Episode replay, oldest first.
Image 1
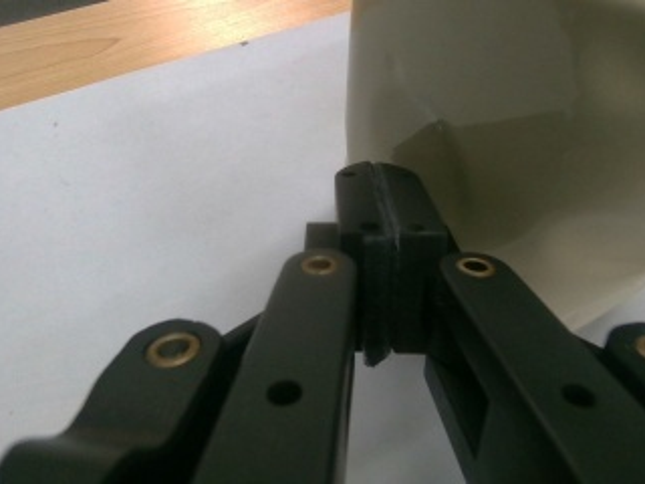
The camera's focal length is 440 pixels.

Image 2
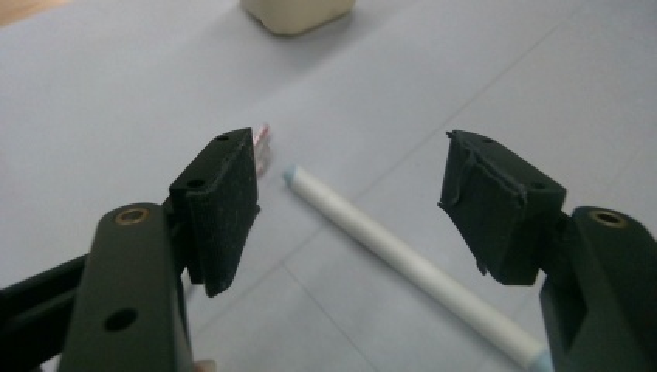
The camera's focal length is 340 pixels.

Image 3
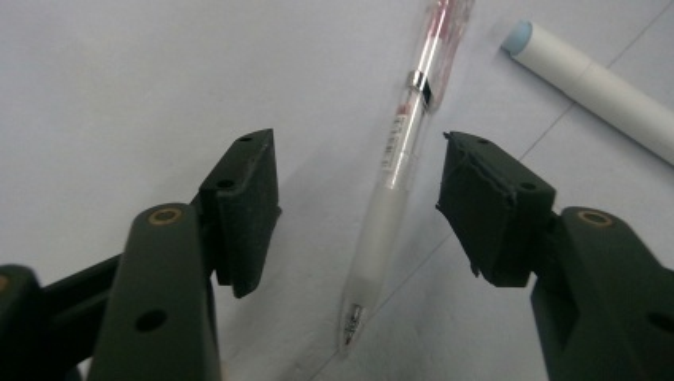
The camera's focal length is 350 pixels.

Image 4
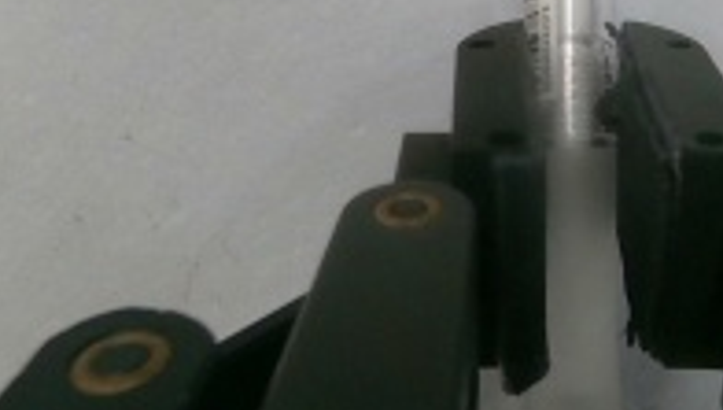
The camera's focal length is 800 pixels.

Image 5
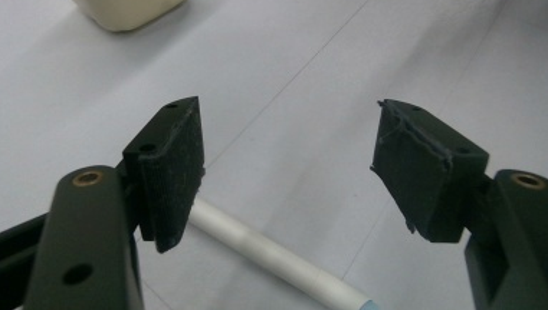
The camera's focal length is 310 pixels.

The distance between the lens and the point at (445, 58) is 22.1 cm.
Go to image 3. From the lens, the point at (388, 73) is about 12.8 cm away.
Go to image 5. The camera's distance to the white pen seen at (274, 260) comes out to 14.3 cm.
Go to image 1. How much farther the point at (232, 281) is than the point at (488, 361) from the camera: 8.2 cm.
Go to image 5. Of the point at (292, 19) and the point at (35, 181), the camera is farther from the point at (292, 19).
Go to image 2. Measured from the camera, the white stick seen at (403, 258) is 15.7 cm away.
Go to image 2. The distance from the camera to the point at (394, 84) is 22.9 cm.
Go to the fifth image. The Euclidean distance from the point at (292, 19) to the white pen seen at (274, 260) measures 18.6 cm.
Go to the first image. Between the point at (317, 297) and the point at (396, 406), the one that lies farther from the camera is the point at (396, 406).
